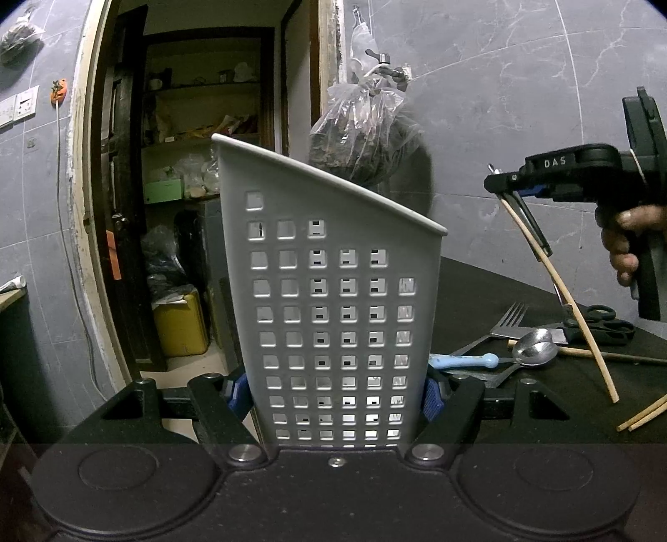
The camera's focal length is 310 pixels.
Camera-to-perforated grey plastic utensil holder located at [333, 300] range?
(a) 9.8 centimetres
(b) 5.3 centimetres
a
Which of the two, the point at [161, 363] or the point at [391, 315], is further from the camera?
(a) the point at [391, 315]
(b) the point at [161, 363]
b
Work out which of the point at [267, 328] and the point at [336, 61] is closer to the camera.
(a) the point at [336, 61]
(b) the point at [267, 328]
b
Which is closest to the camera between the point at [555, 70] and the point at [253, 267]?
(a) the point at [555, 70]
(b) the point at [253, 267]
b
